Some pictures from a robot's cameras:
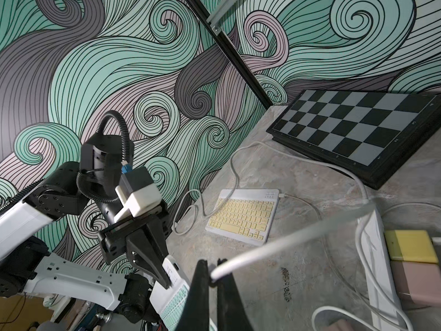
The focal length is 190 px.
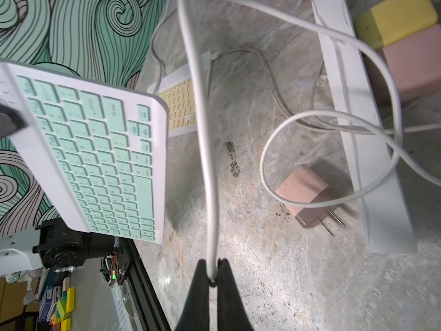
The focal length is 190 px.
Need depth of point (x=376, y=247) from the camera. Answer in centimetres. Approximately 13.0 centimeters.
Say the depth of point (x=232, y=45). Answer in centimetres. Approximately 31.9 centimeters.
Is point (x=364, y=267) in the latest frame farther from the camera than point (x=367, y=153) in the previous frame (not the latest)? No.
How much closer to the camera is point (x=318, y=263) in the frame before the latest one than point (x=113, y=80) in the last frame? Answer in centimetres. 23.2 centimeters.
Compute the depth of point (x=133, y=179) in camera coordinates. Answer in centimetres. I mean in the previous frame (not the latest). Approximately 22.5 centimeters.
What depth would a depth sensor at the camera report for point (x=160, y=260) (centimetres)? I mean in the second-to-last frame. Approximately 25.8 centimeters.
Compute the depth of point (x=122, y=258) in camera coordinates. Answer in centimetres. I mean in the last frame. Approximately 41.1 centimeters.
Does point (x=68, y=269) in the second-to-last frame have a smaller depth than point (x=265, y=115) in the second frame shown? No.
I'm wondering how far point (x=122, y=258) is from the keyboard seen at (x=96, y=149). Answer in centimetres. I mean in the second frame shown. Approximately 33.3 centimeters.
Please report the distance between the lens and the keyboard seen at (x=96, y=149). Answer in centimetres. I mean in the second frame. Approximately 17.4 centimeters.
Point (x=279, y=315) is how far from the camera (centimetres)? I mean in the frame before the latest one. Approximately 34.7 centimeters.
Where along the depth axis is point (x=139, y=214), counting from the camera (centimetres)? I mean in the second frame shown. Approximately 24.3 centimeters.
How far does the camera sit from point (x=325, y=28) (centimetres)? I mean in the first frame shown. Approximately 44.6 centimeters.
